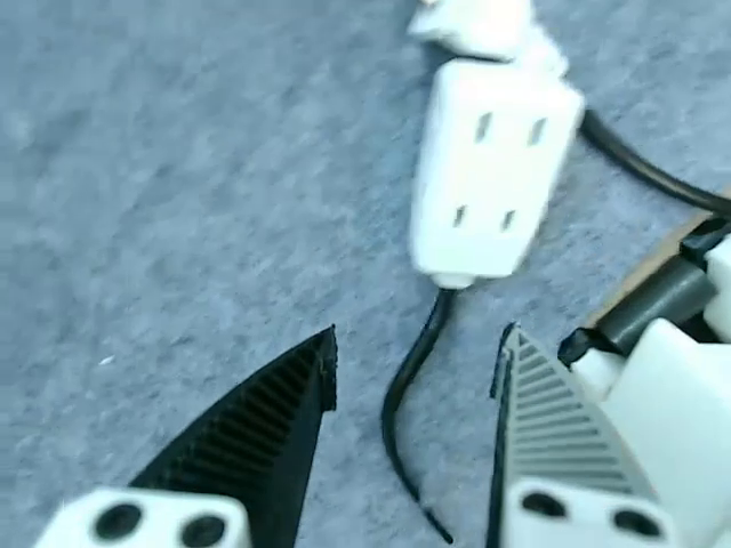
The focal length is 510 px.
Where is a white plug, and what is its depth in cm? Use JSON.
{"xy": [500, 120], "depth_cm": 12.0}
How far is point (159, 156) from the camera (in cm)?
13.0
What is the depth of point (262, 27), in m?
0.12
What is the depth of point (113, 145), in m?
0.13
